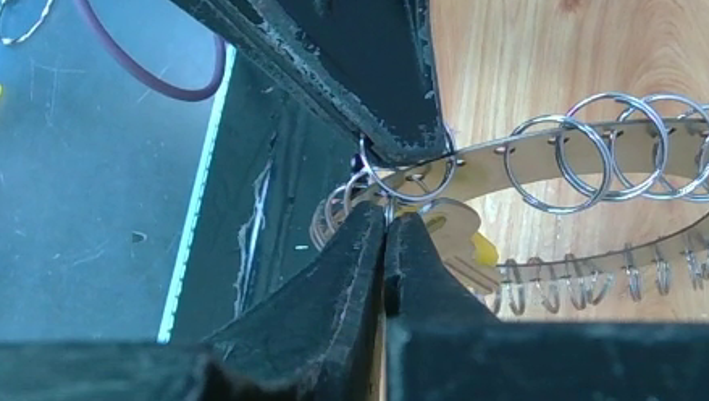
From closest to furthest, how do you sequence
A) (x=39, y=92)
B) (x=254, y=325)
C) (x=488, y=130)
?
(x=254, y=325) → (x=488, y=130) → (x=39, y=92)

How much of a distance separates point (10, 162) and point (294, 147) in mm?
311

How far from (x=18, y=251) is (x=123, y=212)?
11.7 centimetres

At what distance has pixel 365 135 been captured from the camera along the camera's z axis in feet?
0.460

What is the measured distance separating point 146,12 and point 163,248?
21.5 cm

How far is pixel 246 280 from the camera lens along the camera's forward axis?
0.439m

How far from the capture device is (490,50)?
0.394m

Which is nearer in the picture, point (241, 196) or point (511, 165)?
point (511, 165)

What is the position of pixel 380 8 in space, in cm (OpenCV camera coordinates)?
(0.5, -3.9, 14.0)

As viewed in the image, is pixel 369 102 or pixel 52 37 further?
pixel 52 37

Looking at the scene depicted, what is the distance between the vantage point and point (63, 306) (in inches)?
20.81

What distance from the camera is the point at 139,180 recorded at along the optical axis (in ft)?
1.721

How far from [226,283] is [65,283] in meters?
0.159

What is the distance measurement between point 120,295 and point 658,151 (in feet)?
1.378

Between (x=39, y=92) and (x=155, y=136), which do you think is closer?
(x=155, y=136)

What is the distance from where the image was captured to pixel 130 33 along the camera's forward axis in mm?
587

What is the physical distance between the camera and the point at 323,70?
0.432ft

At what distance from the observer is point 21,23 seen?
0.691 metres

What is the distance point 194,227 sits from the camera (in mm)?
477

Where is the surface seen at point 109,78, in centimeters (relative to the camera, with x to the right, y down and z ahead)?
(-20.1, -10.2, 58.4)

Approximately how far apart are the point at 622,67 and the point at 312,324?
12.17 inches

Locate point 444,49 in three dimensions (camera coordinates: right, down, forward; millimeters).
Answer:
(55, -92, 412)

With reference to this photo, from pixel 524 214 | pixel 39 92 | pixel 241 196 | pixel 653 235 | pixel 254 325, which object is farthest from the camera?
pixel 39 92
